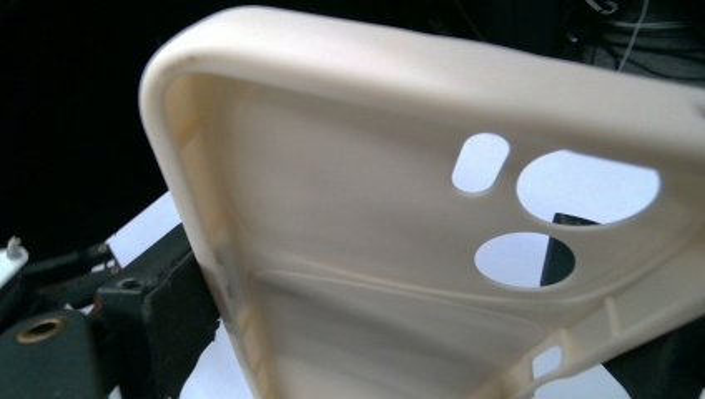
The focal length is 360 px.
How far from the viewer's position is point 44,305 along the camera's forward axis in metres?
0.26

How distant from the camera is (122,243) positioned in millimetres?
450

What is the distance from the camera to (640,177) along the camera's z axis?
0.28 metres

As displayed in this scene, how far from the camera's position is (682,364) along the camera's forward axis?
6.3cm

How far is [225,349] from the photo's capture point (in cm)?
31.0

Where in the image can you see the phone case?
[350, 218]

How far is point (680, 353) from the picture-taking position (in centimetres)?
6.3

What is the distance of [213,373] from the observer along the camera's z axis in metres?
0.30

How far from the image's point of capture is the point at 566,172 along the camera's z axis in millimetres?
298
